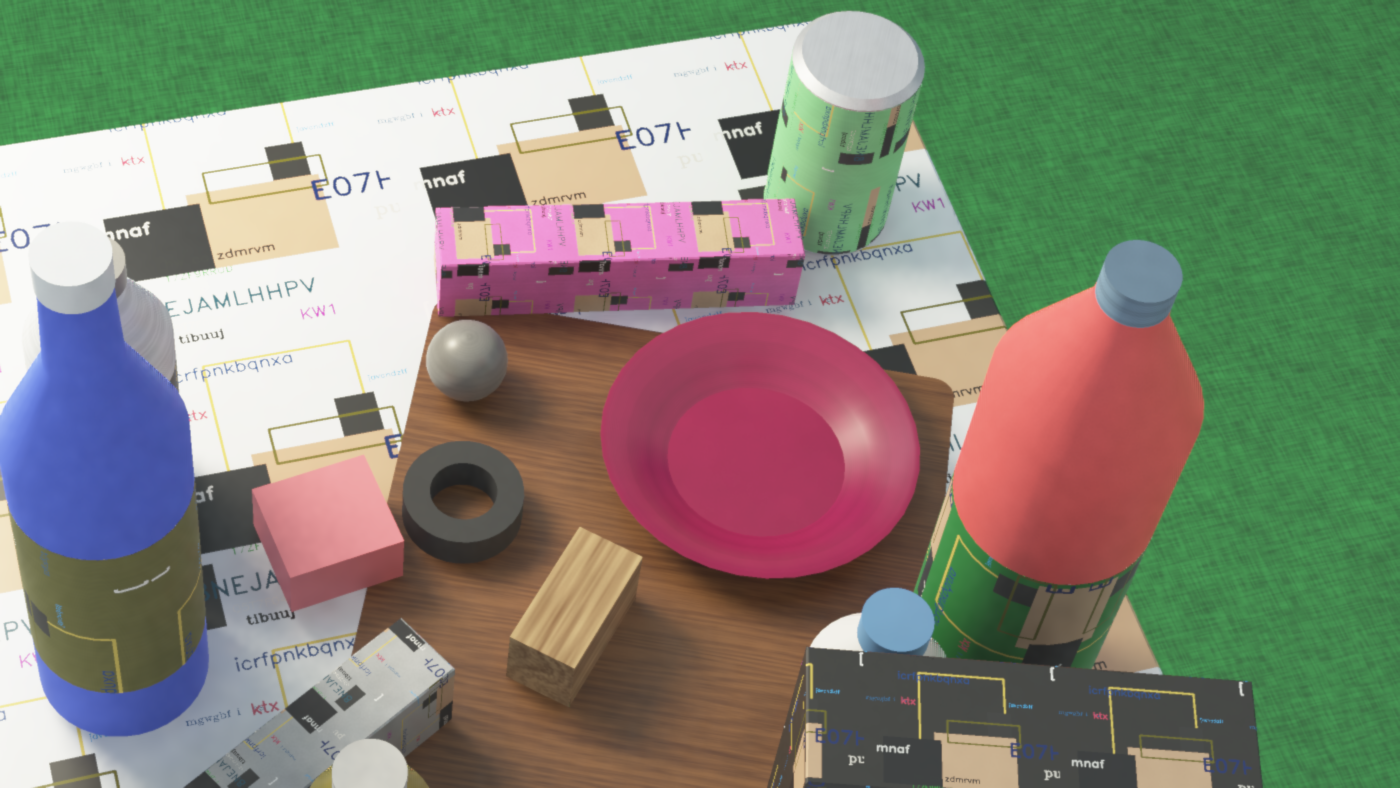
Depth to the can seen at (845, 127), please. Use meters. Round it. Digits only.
1.3

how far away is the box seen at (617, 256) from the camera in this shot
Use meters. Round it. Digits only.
1.3

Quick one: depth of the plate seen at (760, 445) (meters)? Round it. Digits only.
1.3

